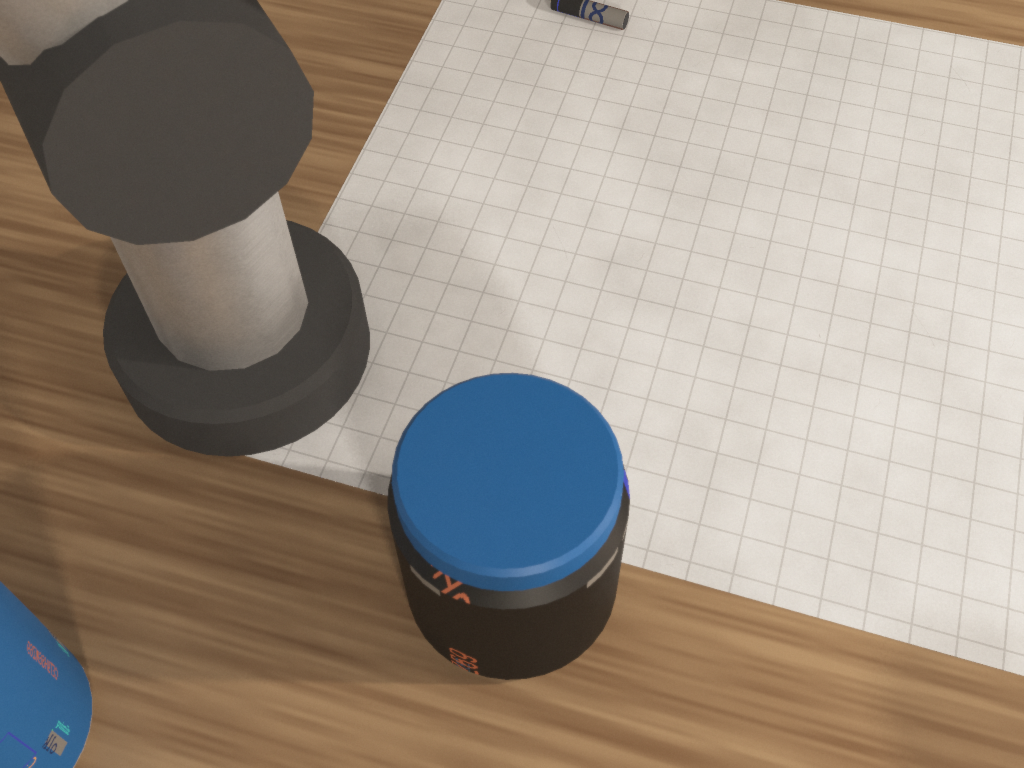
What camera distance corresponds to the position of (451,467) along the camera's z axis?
0.372 metres

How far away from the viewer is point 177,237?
1.234 feet

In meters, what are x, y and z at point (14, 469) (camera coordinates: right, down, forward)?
(-0.214, 0.037, 0.485)

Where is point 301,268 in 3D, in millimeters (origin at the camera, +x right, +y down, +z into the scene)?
(-93, -51, 498)

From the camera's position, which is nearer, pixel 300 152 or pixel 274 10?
pixel 300 152

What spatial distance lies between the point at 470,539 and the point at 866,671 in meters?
0.177

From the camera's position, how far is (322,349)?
0.474 m

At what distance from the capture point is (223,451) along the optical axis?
479mm

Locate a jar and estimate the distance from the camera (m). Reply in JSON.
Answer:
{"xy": [509, 523], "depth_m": 0.361}

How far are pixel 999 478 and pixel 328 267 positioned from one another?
11.88 inches

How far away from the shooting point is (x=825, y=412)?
0.495 meters

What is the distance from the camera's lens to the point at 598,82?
61.1cm

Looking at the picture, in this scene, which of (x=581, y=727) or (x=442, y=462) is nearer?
(x=442, y=462)

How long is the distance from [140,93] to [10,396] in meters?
0.232

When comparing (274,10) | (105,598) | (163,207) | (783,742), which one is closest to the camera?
(163,207)

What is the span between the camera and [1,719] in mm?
357

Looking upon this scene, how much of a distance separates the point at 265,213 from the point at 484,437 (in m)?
0.122

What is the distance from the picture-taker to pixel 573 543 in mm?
357
